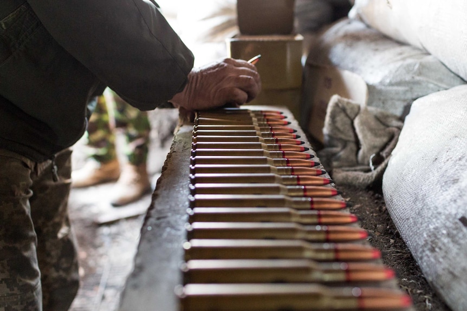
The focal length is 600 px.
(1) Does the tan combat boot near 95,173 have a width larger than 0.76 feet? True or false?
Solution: false
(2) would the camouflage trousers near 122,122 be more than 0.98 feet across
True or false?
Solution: true
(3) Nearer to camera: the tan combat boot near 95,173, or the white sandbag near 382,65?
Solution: white sandbag
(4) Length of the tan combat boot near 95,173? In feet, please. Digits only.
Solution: 0.8
